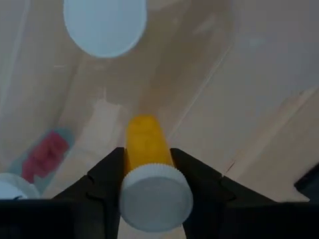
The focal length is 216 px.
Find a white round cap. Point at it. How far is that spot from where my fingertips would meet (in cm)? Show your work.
Where the fingertips would meet: pixel (149, 159), depth ≈ 11.0 cm
White round cap: pixel (156, 199), depth ≈ 6.9 cm
Forward = object depth − fingertip depth = 6.9 − 11.0 = -4.1 cm
Right of the fingertips ≈ -0.1 cm
Down from the fingertips ≈ 0.6 cm
Total distance = √(forward² + right² + down²) = √((-4.1)² + (-0.1)² + 0.6²) = 4.1 cm
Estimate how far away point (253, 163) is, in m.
0.16
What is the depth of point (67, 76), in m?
0.15
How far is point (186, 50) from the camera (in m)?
0.14
